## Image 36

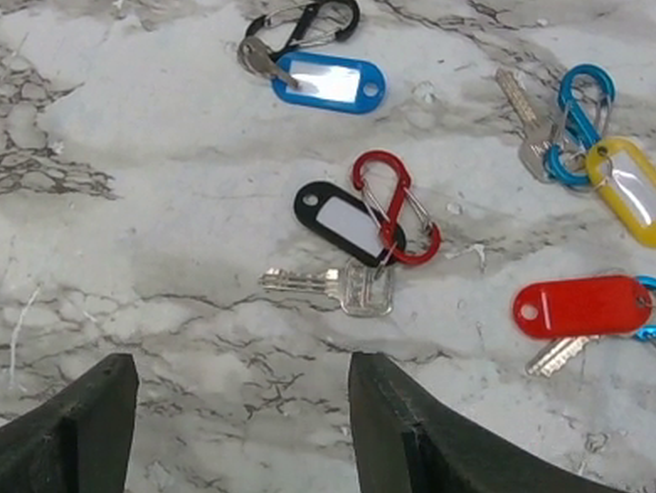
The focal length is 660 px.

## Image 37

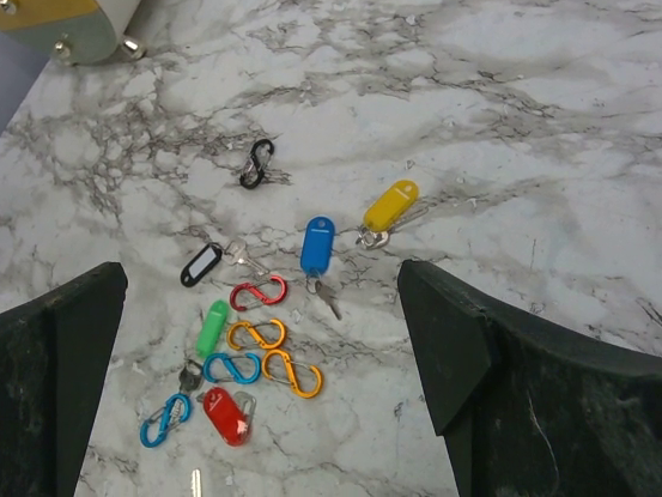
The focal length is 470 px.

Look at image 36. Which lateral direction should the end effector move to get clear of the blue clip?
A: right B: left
B
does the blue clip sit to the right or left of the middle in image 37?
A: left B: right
A
